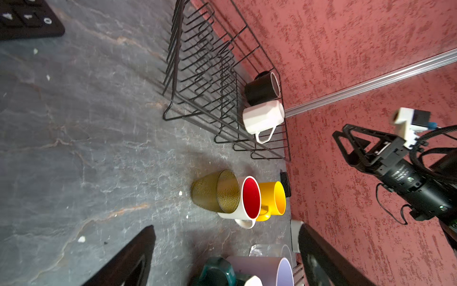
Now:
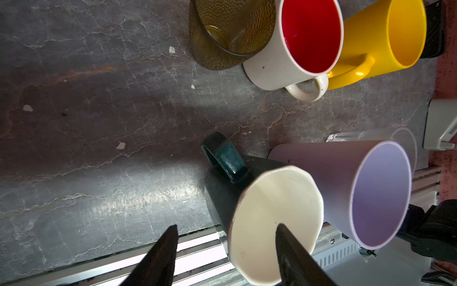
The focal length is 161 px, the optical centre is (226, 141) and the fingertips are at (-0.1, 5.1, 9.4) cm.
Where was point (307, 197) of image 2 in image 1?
out of view
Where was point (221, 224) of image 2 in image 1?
out of view
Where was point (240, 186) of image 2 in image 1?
out of view
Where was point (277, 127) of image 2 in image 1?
[227, 243]
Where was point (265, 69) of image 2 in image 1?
[230, 213]
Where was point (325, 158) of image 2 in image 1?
[260, 269]
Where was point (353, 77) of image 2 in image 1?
[265, 217]
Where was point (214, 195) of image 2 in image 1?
out of view
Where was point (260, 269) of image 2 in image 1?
out of view
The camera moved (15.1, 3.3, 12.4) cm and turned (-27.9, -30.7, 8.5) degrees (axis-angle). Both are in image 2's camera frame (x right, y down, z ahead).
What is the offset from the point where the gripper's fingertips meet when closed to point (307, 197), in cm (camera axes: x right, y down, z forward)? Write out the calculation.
In image 1: out of view, so can't triangulate
Depth by eye ~ 13.4 cm
Right of the camera ~ 6.7 cm
Down from the camera ~ 4.3 cm
From the fingertips = (right, down, depth) - fingertips = (6.7, 4.3, 13.4) - (-0.1, 5.1, 9.4) = (6.8, -0.8, 4.0) cm
Between the fingers? no
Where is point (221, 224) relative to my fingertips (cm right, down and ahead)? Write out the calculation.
In image 1: out of view, so can't triangulate
Depth by eye ~ 11.4 cm
Right of the camera ~ -0.4 cm
Down from the camera ~ 5.5 cm
From the fingertips = (right, down, depth) - fingertips = (-0.4, 5.5, 11.4) - (-0.1, 5.1, 9.4) = (-0.3, 0.4, 2.0) cm
Between the fingers? no
